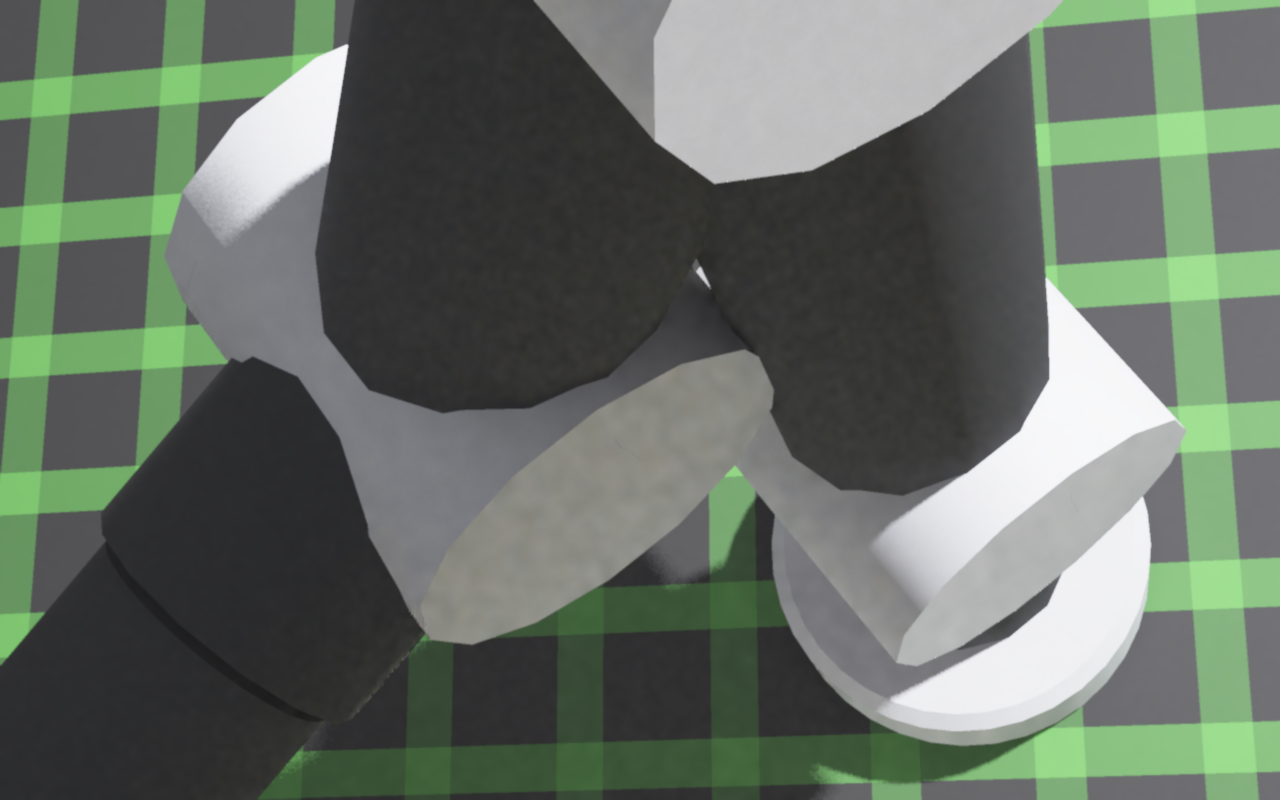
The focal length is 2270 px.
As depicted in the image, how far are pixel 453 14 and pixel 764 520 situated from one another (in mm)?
415

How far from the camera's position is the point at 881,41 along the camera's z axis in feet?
0.781

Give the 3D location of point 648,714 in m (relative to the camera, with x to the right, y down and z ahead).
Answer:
(0.002, 0.092, 0.663)

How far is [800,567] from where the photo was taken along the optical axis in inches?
24.84

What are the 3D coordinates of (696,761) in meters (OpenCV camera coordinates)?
(0.016, 0.104, 0.657)

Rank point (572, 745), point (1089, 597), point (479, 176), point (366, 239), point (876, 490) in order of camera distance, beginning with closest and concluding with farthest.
point (479, 176)
point (366, 239)
point (876, 490)
point (1089, 597)
point (572, 745)

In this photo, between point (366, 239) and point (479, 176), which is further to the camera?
point (366, 239)

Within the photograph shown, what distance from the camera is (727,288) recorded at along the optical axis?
1.208 feet

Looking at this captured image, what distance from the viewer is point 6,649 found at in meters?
0.710

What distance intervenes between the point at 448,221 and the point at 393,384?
0.068 metres

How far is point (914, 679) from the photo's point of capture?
2.020 ft

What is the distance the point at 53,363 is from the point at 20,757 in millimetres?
350

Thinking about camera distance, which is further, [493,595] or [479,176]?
[493,595]

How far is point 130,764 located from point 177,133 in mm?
387

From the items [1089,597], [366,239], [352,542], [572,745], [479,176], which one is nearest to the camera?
[479,176]

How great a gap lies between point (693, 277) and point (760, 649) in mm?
270

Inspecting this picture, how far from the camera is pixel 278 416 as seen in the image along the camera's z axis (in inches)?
15.70

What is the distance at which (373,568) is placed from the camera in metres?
0.401

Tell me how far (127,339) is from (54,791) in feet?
1.144

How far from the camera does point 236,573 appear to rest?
39.6 centimetres

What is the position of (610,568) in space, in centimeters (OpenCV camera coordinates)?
(-0.6, 3.3, 44.1)

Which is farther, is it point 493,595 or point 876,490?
point 876,490

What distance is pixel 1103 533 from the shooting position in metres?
0.515
